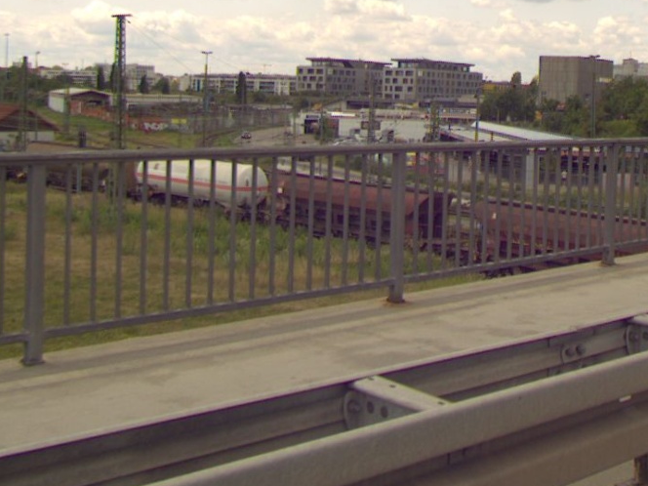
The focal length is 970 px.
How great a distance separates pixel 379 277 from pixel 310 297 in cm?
492

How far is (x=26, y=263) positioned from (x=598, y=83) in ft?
120

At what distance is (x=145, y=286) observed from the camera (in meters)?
47.9

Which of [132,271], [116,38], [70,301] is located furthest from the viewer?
[116,38]

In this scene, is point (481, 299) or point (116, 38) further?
point (116, 38)

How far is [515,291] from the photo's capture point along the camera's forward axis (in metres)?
46.0

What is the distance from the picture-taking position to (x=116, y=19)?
65581 millimetres

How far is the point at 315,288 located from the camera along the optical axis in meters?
48.0

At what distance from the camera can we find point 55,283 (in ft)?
158

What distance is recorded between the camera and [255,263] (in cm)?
5212

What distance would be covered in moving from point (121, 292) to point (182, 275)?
5.21 metres

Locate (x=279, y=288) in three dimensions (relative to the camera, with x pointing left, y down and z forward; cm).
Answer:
(206, 205, 4794)

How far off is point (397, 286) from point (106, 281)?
1428 cm

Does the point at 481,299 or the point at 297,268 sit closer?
the point at 481,299

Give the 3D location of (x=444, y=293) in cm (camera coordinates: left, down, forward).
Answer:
(-593, 229, 4753)

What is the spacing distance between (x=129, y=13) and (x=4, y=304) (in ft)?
91.2

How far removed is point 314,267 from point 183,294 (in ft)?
26.4

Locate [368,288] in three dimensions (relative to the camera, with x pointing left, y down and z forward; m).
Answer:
(-2.24, 2.07, 47.87)

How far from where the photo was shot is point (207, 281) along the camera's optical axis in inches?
1959

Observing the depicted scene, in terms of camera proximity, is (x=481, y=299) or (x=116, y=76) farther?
(x=116, y=76)

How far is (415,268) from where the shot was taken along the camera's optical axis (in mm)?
50884

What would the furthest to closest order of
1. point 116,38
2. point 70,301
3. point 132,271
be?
point 116,38 > point 132,271 > point 70,301

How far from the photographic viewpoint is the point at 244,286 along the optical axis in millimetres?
48544
